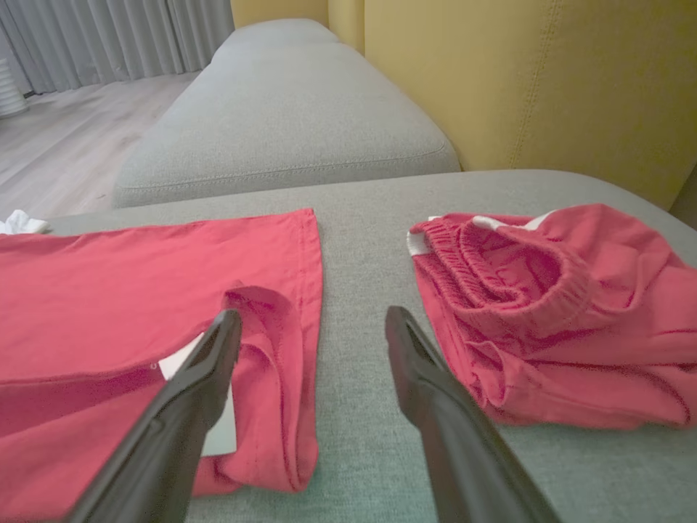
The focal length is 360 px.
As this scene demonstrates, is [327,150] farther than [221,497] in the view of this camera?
Yes

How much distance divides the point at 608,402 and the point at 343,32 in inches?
72.01

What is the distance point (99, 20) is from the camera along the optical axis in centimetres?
287.3

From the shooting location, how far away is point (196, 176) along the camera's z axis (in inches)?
19.99

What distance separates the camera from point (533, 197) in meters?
0.349

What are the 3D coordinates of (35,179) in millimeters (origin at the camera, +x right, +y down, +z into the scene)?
(-1361, -367, 1418)

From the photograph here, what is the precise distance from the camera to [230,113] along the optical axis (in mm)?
627

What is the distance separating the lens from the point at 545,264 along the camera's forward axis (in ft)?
0.628

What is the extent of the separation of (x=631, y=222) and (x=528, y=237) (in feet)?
0.361

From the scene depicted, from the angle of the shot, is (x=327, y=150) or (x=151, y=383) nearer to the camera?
(x=151, y=383)

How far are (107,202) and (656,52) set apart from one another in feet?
4.691

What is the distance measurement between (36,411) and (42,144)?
2.385m

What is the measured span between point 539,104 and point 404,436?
462mm

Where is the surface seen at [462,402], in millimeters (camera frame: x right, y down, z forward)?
(23, 29, 75)

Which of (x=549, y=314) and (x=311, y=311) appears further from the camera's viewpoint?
(x=311, y=311)

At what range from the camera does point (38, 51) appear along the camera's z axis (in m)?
2.899

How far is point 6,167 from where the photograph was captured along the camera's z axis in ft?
5.148

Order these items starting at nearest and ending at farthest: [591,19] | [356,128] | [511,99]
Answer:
1. [591,19]
2. [511,99]
3. [356,128]

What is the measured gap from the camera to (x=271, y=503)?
135 mm

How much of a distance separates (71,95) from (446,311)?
3.833m

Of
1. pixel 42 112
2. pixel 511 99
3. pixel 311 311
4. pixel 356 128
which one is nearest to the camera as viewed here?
pixel 311 311

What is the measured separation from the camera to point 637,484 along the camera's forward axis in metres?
0.148

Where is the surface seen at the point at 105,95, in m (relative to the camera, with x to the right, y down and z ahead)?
(-1.912, -1.320, 2.690)
